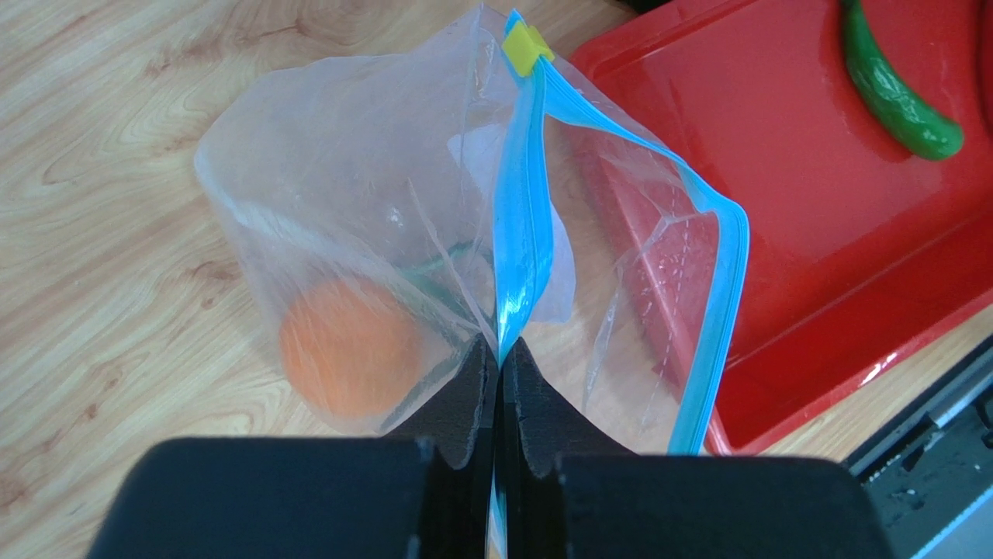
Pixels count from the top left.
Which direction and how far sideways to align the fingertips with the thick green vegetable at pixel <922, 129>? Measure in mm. 328 millimeters right
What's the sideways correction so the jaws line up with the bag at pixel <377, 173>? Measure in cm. 8.1 centimeters left
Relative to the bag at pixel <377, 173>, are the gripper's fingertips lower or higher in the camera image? lower
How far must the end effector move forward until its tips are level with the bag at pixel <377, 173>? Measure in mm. 179 millimeters
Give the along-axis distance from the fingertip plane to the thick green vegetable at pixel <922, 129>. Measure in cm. 26.6 centimeters
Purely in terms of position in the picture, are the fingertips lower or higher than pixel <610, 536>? higher
